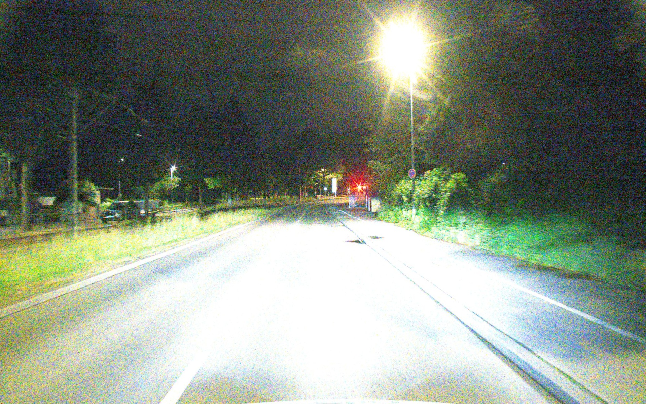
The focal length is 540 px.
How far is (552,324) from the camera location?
618cm

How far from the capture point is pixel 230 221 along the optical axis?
3224cm

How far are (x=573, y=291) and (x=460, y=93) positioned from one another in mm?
11291

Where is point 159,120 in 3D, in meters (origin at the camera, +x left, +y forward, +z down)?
(14.54, 46.86, -6.42)

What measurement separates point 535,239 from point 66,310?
10.4 m

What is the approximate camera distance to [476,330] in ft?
21.1

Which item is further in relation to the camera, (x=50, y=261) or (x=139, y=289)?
(x=50, y=261)

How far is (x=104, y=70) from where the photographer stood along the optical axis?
29.8 m

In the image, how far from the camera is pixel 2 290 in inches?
331

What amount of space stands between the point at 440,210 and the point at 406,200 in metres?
7.38

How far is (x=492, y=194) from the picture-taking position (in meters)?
14.1

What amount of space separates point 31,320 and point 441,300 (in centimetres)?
577

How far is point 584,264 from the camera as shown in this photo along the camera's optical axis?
998 cm

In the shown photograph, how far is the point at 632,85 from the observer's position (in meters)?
17.3

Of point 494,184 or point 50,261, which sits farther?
point 494,184

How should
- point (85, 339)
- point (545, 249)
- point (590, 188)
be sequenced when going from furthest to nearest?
point (590, 188) > point (545, 249) > point (85, 339)

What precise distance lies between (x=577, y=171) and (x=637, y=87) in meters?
6.59

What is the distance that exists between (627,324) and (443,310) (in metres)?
2.33

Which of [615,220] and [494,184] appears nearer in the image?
[615,220]

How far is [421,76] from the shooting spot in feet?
55.9

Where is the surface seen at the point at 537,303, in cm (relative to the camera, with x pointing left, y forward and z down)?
(-284, 739, 135)

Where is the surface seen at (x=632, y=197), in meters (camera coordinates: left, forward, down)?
(-7.49, 13.37, -0.03)

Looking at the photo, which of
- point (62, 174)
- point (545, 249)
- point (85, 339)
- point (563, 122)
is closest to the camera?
point (85, 339)
